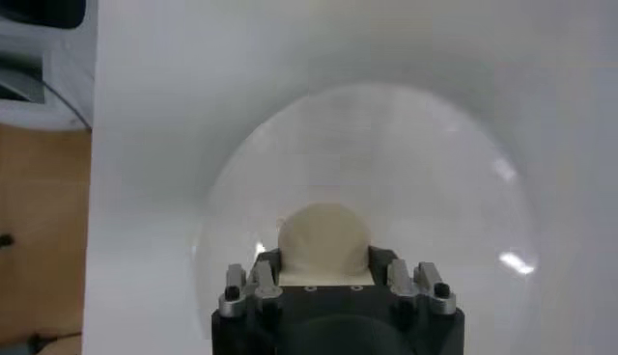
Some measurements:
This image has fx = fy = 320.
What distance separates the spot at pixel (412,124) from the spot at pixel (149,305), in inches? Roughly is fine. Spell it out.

eleven inches

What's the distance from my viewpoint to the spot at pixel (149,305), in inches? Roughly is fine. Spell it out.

eleven inches

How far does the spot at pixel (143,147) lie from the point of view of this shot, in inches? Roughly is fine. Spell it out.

eleven inches

